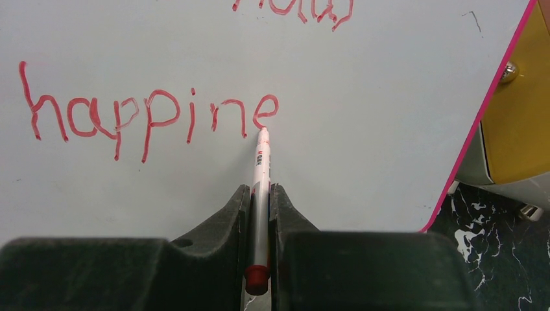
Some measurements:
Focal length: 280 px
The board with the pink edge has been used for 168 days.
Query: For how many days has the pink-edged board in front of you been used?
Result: 168 days
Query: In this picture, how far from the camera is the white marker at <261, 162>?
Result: 175 mm
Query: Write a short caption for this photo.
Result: A gripper writes red letters on a white board with a pink edge.
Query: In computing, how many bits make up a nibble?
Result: Four bits
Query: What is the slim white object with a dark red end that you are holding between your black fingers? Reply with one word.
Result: Marker
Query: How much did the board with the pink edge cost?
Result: Can't tell from the photo
